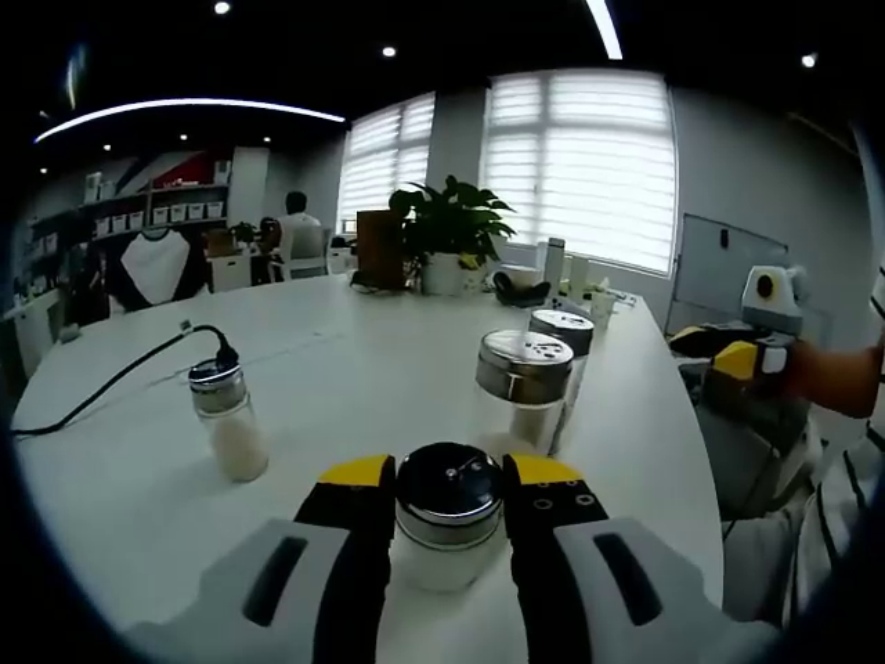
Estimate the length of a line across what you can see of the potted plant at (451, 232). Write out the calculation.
True size ≈ 29.6 cm
Edge pixels: (404, 248), (500, 217)
Size in pixels = sqrt((500 - 404)^2 + (248 - 217)^2) = 101 px
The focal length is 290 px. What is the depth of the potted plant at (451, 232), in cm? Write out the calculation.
Depth = focal length * true size / size in pixels = 290 * 29.6 / 101 = 85.0 cm
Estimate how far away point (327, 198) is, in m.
3.83
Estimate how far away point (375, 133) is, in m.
3.12
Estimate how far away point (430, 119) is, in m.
2.61
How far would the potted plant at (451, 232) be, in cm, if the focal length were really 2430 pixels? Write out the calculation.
Depth = focal length * true size / size in pixels = 2430 * 29.6 / 101 = 712.2 cm
